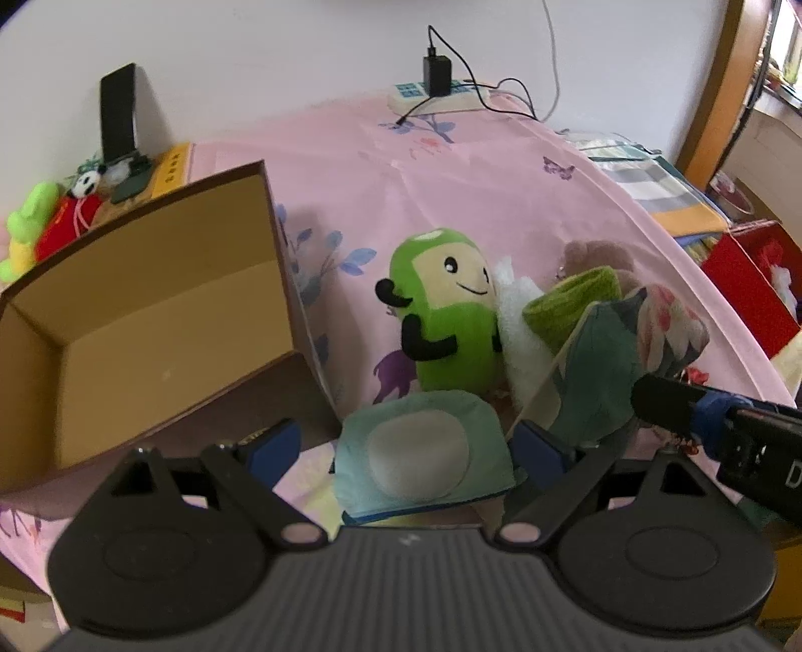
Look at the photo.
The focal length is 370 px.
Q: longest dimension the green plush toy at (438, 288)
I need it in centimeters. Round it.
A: ~12 centimeters
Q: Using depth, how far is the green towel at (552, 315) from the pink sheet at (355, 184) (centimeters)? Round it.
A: ~26 centimeters
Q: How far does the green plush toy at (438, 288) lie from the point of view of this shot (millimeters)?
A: ~232 millimeters
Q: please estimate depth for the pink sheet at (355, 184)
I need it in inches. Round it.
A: ~14 inches
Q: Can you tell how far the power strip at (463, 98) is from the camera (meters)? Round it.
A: ~0.48 meters
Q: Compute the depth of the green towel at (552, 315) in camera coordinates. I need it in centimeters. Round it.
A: ~19 centimeters
